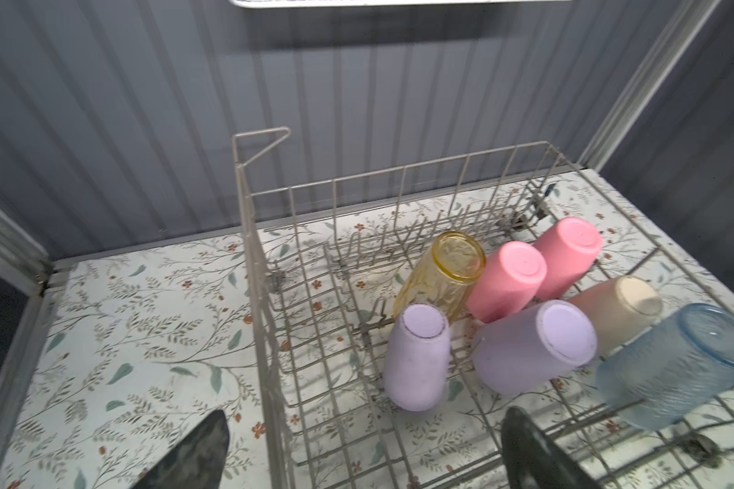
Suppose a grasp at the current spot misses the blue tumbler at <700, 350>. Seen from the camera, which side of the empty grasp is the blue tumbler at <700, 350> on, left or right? right
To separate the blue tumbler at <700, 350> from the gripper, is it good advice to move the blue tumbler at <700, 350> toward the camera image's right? yes
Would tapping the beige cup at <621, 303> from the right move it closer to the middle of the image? yes
